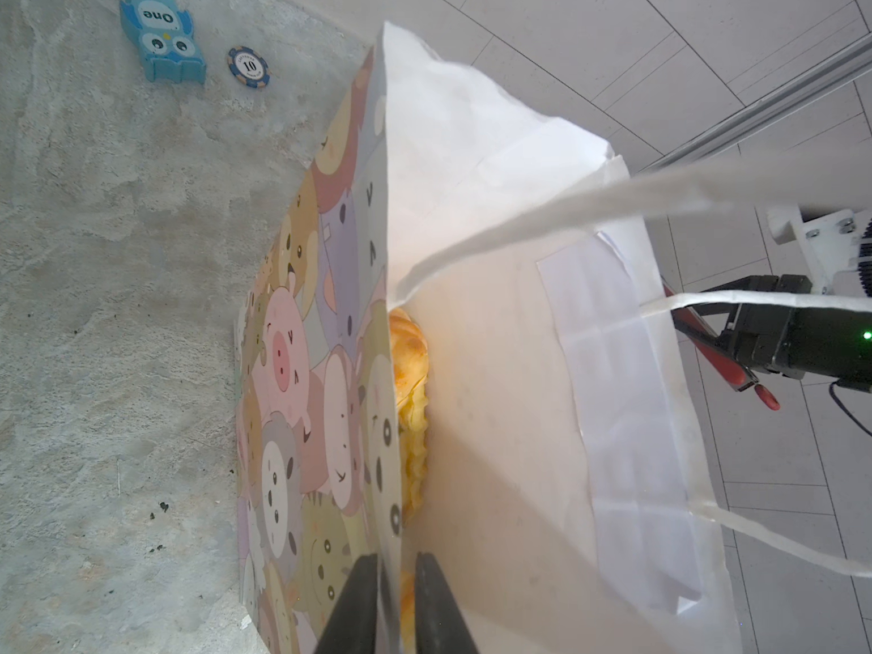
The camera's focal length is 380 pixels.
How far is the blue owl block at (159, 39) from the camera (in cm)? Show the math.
Actual size ≈ 5.2 cm
Opposite edges: (136, 46), (193, 29)
Apparent size = √((193 - 136)² + (46 - 29)²) = 59 px
Depth = focal length · actual size / apparent size = 380 · 5.2 / 59 = 33.5 cm
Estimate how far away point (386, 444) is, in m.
0.089
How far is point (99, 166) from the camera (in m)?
0.290
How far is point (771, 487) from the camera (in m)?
0.626
